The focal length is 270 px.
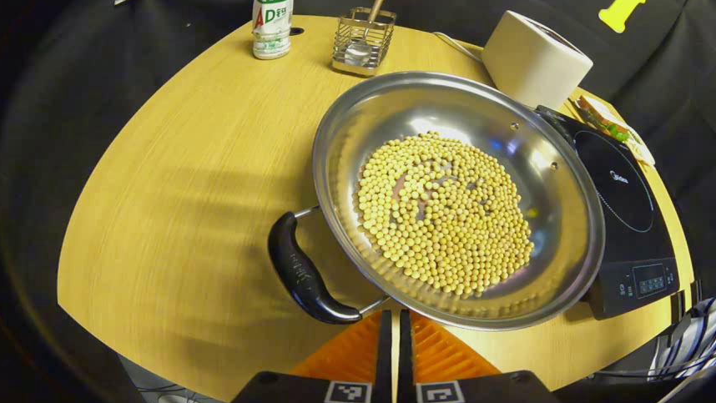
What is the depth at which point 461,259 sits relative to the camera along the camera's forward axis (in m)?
0.212

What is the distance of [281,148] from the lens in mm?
275

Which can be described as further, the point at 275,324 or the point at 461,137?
the point at 461,137

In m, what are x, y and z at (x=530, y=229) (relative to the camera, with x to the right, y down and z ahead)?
(0.174, 0.035, 0.231)

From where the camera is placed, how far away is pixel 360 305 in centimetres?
19.5

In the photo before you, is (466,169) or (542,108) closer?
(466,169)

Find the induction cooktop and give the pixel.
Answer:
(624, 219)

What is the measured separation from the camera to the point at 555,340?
0.180 meters

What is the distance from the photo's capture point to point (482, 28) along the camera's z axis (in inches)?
20.77

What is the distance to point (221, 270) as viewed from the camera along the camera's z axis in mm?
197

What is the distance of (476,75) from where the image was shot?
0.435 m

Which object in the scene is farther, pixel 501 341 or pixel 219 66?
pixel 219 66

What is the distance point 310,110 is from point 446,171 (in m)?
0.186

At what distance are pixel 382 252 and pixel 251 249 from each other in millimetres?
110

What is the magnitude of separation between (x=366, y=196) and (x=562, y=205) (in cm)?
20.9

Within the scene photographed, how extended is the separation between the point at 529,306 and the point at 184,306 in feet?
0.898

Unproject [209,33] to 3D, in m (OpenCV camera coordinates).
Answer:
(-0.464, -0.537, 0.539)

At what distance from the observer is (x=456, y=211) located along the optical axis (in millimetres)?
237

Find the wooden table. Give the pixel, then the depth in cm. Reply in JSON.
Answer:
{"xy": [195, 219], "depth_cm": 21.8}
